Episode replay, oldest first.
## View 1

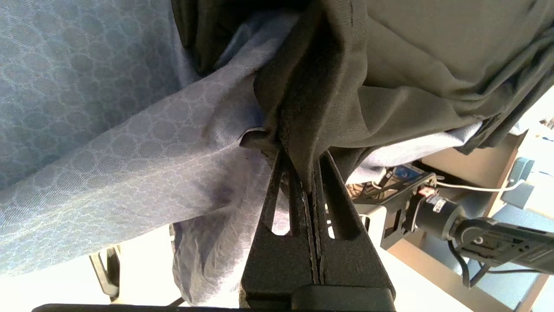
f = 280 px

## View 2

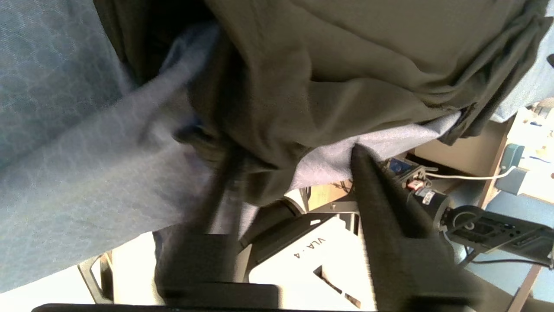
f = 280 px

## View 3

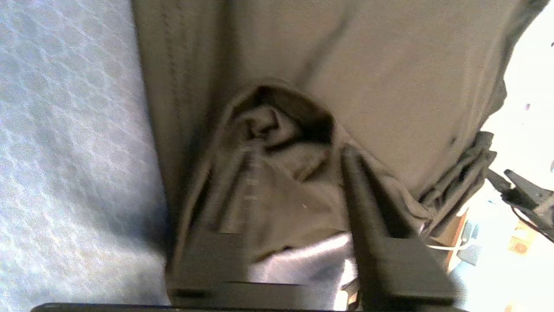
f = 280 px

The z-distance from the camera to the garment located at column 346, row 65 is 212 millimetres.
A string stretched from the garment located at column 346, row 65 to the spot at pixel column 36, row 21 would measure 179 millimetres.
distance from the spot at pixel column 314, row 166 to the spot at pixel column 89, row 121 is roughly 129 millimetres
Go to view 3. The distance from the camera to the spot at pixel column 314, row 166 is 191 millimetres.
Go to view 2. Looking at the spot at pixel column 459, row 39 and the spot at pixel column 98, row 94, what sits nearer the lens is the spot at pixel column 98, row 94.
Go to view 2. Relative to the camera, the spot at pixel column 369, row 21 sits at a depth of 207 millimetres.
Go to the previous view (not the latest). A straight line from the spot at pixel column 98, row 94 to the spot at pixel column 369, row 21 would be 185 millimetres long.
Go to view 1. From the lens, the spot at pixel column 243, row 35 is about 112 millimetres away.
